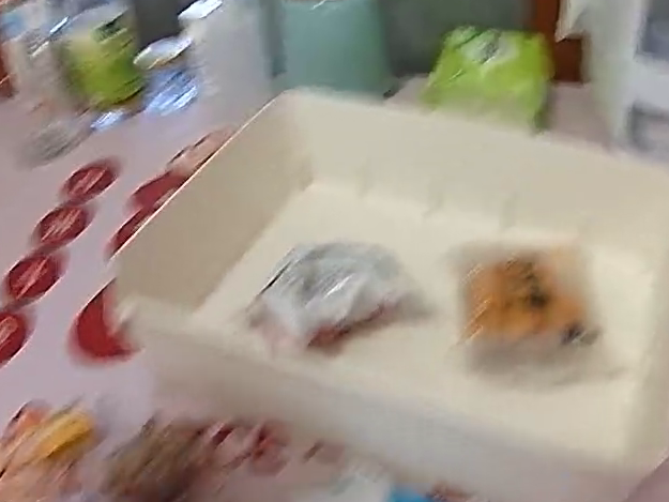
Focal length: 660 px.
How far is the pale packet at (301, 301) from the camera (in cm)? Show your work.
Actual span: about 10.3 cm
Edges: (247, 323), (400, 264)
Span in pixels = sqrt((400 - 247)^2 + (323 - 264)^2) = 164 px
Distance from the camera = focal length * actual span / span in pixels = 660 * 10.3 / 164 = 41.5 cm
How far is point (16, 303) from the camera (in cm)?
49.1
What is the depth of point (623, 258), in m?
0.45
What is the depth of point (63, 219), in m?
0.56
